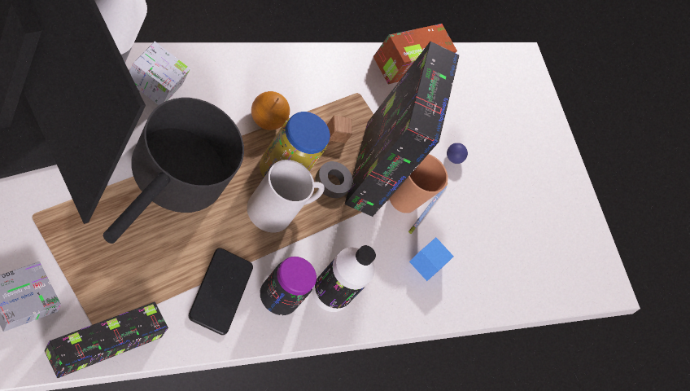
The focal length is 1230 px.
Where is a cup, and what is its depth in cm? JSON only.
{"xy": [421, 185], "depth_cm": 225.2}
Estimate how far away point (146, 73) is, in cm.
210.5
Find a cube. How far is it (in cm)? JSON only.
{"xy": [431, 259], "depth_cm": 216.2}
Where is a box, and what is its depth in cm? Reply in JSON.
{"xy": [158, 73], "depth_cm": 211.3}
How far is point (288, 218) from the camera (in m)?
2.08
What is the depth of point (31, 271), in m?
1.88
